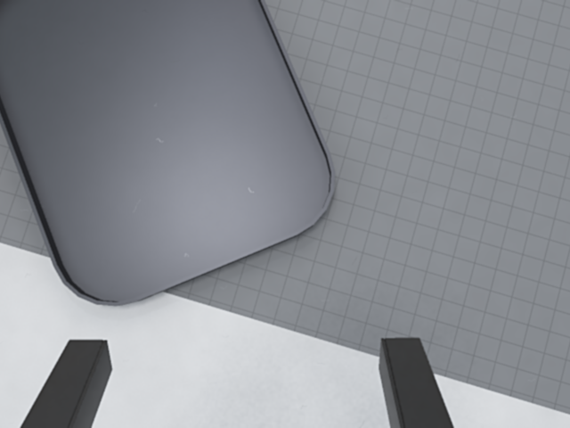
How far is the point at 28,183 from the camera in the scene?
35.2 cm

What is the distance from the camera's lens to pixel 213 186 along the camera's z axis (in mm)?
360

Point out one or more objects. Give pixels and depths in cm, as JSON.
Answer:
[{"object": "tray", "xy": [152, 135], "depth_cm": 36.3}]

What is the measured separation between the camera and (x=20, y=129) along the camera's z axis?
14.27 inches

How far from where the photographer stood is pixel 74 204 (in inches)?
14.09

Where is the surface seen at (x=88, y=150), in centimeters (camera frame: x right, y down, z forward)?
(-11.7, -3.8, 36.1)

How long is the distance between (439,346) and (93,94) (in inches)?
10.01

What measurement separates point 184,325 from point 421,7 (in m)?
0.241

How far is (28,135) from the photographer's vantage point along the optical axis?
1.188 ft

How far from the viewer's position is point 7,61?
0.367 m

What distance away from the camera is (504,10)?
377mm

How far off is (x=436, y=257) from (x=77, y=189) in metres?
0.217

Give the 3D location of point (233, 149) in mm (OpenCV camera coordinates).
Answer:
(-31, -39, 362)

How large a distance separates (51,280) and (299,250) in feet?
0.484

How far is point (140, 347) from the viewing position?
353 millimetres
